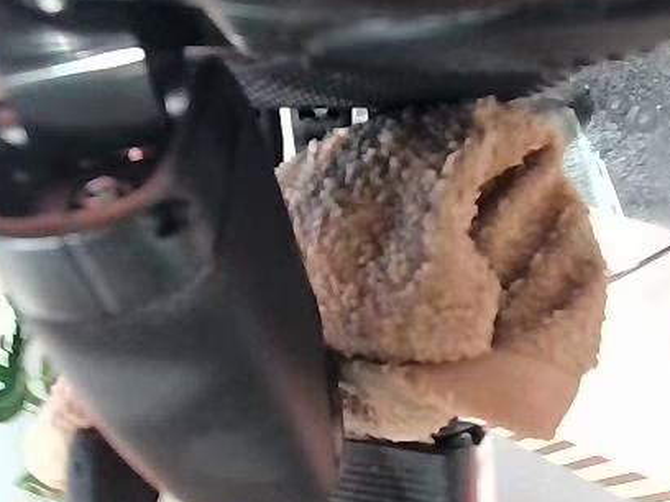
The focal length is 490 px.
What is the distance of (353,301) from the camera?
3.30 inches

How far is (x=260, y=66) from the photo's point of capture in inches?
2.68

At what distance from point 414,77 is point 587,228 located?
3.9cm

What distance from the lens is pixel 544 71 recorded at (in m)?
0.066

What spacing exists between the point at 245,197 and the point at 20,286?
28 mm

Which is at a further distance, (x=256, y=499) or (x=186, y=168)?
(x=256, y=499)

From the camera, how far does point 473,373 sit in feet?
0.263

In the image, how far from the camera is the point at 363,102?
3.05 inches

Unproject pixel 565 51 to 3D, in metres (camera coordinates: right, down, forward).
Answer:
(0.028, -0.025, 0.060)

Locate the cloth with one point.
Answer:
(460,278)

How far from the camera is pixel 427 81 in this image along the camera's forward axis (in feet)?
0.237

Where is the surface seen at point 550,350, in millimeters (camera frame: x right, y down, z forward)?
(35, 16, 80)

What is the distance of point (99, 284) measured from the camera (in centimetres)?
5.7

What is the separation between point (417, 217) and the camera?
0.078 metres

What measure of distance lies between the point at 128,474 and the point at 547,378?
0.119 metres

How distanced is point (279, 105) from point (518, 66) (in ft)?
0.129

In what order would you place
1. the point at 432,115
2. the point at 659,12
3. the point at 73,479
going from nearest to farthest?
1. the point at 659,12
2. the point at 432,115
3. the point at 73,479

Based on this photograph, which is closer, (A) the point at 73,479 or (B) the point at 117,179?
(B) the point at 117,179
